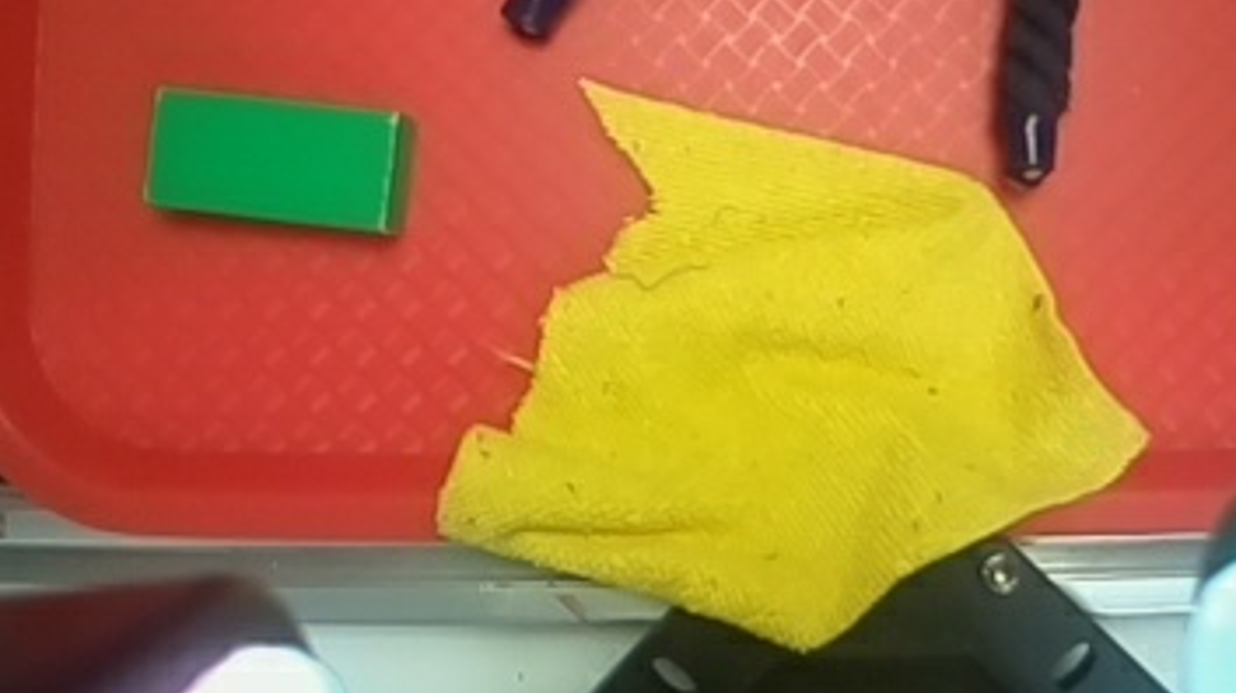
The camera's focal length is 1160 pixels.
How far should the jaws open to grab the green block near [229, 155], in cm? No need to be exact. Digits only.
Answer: 3
